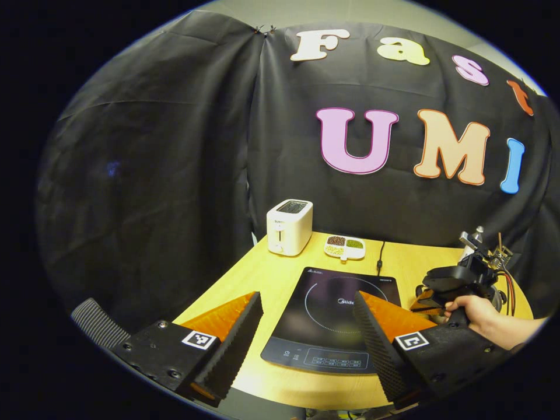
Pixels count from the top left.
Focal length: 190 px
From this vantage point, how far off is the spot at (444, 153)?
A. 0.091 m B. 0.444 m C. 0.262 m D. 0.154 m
B
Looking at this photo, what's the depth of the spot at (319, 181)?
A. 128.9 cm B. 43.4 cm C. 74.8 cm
C
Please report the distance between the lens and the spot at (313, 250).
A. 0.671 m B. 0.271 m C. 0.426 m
A
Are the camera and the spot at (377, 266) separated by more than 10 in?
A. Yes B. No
A
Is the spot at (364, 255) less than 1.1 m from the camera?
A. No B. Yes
B
